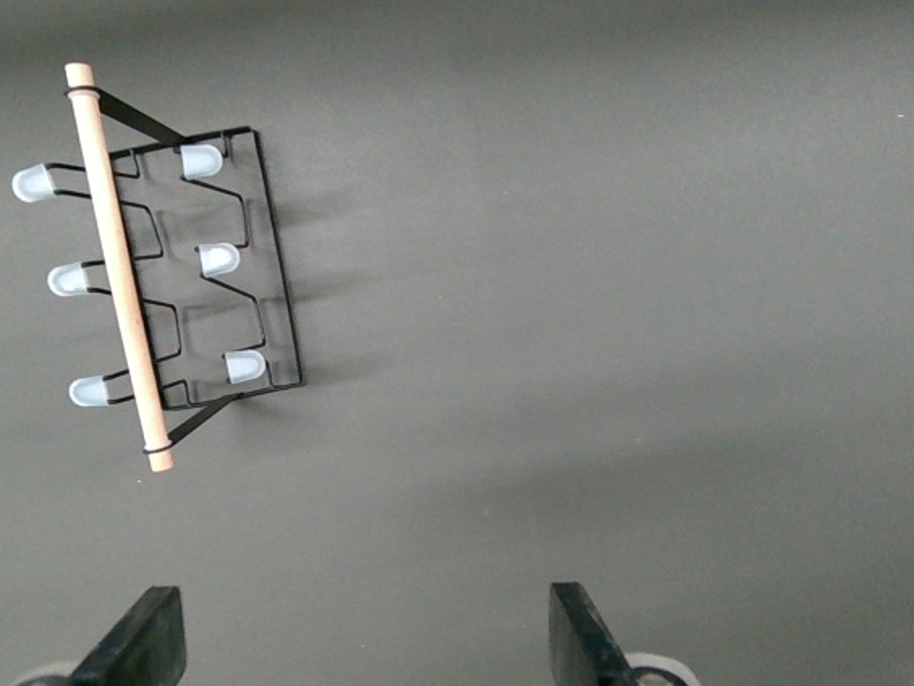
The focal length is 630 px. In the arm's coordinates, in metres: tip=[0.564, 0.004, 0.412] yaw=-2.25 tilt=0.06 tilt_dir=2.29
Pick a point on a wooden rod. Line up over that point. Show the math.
Wooden rod: pixel (76, 73)
Spot straight below the gripper: (401, 391)
Error right in the image: about -0.180 m
Error up in the image: about 0.217 m
Image right, in the arm's axes = (cos(yaw), sin(yaw)) = (cos(-2.25), sin(-2.25)) = (-0.628, -0.778)
Image up, in the arm's axes = (-sin(yaw), cos(yaw)) = (0.778, -0.628)
Move = error right * image right + error up * image up = -0.180 * (-0.628, -0.778) + 0.217 * (0.778, -0.628) = (0.282, 0.004) m
Target = tip + move = (0.564, 0.004) + (0.282, 0.004) = (0.846, 0.008) m
Length of the move = sqrt(0.282^2 + 0.004^2) = 0.282 m
Already lined up (within 0.02 m)? 0.282 >= 0.02, so no
